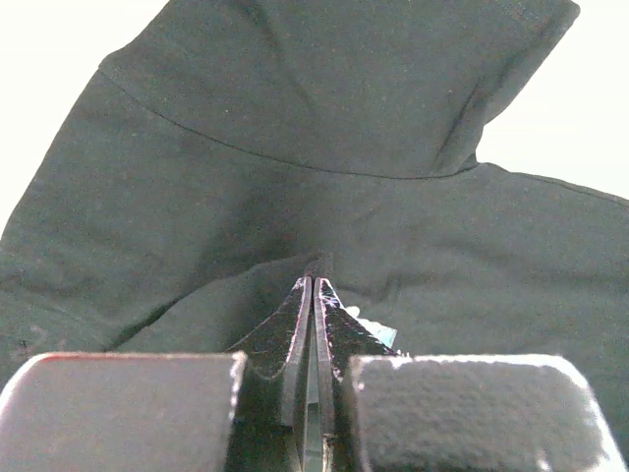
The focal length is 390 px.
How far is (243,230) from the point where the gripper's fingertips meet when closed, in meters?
0.103

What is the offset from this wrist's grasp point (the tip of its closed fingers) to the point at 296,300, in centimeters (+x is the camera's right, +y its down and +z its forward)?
(-0.5, 0.0, -3.3)

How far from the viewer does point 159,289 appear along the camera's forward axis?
0.245 meters

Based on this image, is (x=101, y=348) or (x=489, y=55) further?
(x=101, y=348)

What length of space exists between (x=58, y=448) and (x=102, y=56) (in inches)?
9.32

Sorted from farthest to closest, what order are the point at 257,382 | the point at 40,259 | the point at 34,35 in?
the point at 40,259
the point at 34,35
the point at 257,382

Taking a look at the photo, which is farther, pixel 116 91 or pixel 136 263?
pixel 136 263

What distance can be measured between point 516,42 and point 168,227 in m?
0.231

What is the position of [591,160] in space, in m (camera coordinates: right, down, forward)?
(0.176, -0.052, 0.246)

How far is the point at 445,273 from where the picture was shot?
0.256m

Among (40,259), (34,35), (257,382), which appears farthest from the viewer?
(40,259)

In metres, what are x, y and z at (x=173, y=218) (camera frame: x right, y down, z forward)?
(-0.087, -0.014, 0.234)

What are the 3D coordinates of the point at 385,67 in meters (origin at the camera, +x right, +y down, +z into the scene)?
(0.039, -0.100, 0.219)

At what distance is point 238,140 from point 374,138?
0.080m

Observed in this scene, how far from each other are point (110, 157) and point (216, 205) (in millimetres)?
65

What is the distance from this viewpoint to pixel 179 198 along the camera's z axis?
0.231 m

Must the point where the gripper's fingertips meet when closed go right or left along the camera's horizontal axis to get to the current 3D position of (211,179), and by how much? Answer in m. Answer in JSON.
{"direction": "left", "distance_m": 0.061}

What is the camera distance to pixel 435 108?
0.226 meters

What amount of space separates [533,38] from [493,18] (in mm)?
26

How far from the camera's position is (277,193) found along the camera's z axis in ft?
0.769

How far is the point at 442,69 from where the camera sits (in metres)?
0.221

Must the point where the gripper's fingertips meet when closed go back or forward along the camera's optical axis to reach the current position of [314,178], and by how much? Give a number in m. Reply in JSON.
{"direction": "forward", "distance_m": 0.084}

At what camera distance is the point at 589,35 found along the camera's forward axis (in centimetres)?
22.7

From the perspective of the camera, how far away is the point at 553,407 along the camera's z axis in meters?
0.031

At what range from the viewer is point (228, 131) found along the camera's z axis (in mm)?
222

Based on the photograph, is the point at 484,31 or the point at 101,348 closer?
the point at 484,31

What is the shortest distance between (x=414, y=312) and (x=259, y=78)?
177 mm
